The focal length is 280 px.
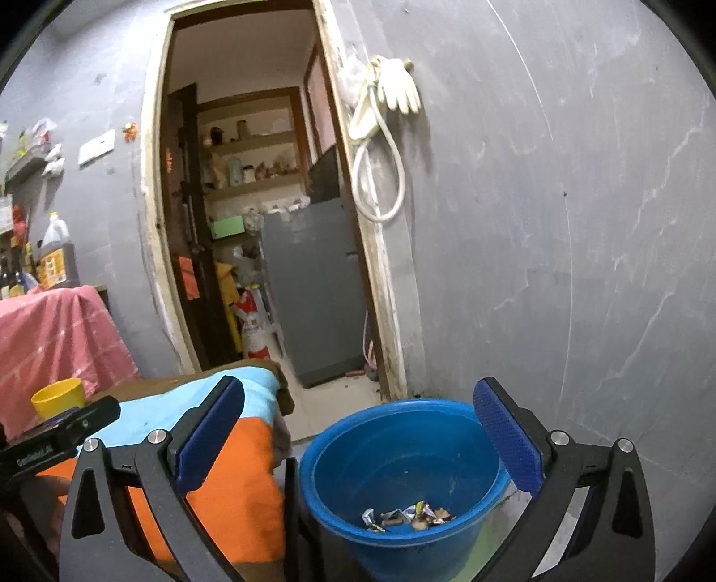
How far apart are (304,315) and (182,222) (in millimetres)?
982

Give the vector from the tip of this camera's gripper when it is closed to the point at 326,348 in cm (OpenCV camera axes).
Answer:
(-14.1, 20.7, 119.6)

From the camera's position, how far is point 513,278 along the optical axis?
20.71 inches

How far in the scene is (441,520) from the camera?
369 millimetres

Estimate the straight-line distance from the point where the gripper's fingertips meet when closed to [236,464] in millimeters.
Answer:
169

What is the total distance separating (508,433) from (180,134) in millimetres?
2034

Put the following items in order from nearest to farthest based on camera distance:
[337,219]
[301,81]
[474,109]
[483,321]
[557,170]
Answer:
[557,170] < [474,109] < [483,321] < [337,219] < [301,81]

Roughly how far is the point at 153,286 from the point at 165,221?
0.227 metres

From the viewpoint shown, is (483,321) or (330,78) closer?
(483,321)

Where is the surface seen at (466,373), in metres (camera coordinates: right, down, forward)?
(0.342, 0.228, 0.774)

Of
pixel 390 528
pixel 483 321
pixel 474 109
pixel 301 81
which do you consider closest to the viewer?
pixel 390 528

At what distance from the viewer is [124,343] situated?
613 millimetres

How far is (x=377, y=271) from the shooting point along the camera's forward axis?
0.941 m

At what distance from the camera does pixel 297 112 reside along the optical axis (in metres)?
1.828

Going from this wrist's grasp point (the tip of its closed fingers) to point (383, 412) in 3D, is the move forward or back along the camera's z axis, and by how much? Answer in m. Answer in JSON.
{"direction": "forward", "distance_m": 0.293}

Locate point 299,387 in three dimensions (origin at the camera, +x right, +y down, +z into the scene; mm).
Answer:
(-291, 462, 1375)

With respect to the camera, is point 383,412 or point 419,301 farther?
point 419,301

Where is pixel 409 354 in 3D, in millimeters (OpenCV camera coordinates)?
(206, 209, 1014)

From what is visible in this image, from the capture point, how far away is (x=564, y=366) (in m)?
0.423

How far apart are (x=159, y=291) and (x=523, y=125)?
1.042 m

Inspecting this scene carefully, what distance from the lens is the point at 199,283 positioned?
1479 millimetres

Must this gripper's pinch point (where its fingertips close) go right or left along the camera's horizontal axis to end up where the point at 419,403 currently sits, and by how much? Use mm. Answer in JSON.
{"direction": "right", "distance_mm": 103}

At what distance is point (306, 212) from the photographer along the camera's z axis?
3.889 ft

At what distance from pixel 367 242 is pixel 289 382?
36.31 inches

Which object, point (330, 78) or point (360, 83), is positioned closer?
point (360, 83)

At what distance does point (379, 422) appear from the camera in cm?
41.9

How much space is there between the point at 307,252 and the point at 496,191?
0.879 m
